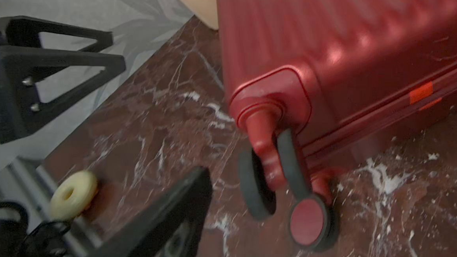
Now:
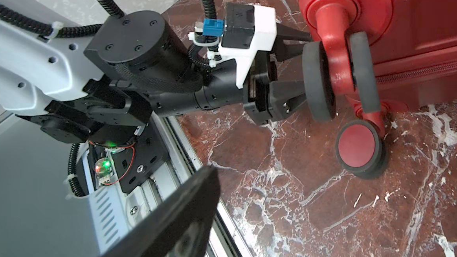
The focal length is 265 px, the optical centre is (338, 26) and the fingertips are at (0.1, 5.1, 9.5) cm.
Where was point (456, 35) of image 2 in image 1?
[368, 105]
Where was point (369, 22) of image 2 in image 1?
[294, 115]
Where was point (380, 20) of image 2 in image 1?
[302, 112]
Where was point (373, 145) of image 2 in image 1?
[322, 217]
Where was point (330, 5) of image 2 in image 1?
[257, 113]
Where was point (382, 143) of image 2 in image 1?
[330, 211]
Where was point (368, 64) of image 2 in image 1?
[293, 162]
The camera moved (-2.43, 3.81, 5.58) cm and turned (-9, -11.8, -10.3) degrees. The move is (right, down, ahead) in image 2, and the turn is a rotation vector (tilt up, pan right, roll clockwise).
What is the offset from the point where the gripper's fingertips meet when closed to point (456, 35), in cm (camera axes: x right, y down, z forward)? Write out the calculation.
Same point in image 1: (368, 105)
Lens distortion: small
With the camera's turn undone = (368, 105) rotated by (9, 11.8, 10.3) degrees = (412, 73)
Shift in x = 412 - 456 = -44 px
Pixels from centre = 412 - 338 = 74 px
Depth = (focal length * move right - pixels from centre * move ahead) / shift = (265 * (-2.43) - 74 * 5.58) / (-44) = (-643.95 - 412.92) / (-44) = -1056.87 / (-44) = 24.0 cm
Right of the camera = (x - centre x) * depth / focal length = (456 - 338) * 24.0 / 265 = 10.7 cm
Down from the camera = (y - centre y) * depth / focal length = (35 - 26) * 24.0 / 265 = 0.8 cm
Offset = (right, down, depth) - fingertips = (10.7, 0.8, 24.0) - (0.1, 5.1, 9.5) = (10.6, -4.3, 14.5) cm
Would closing now pinch that exact spot? no
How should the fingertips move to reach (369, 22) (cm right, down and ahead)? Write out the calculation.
Same point in image 1: (294, 115)
Lens distortion: small, but non-square pixels can throw off triangulation
Depth by eye: about 21.4 cm
Right of the camera = (x - centre x) * depth / focal length = (369 - 338) * 21.4 / 265 = 2.5 cm
Down from the camera = (y - centre y) * depth / focal length = (22 - 26) * 21.4 / 265 = -0.3 cm
Offset = (right, down, depth) - fingertips = (2.5, -0.3, 21.4) - (0.1, 5.1, 9.5) = (2.4, -5.4, 11.9) cm
Would closing now pinch that exact spot? no
